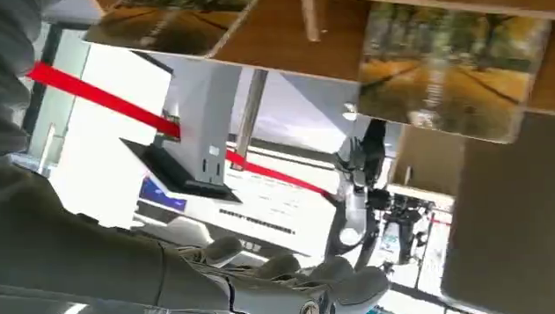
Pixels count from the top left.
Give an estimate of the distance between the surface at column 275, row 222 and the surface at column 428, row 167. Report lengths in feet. 17.9 feet
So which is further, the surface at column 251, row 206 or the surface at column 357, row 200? the surface at column 251, row 206
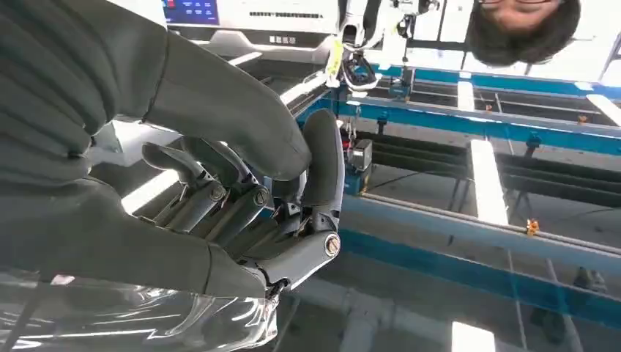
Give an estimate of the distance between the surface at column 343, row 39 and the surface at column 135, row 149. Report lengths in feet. 9.0 feet
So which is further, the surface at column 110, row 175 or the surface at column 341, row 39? the surface at column 110, row 175
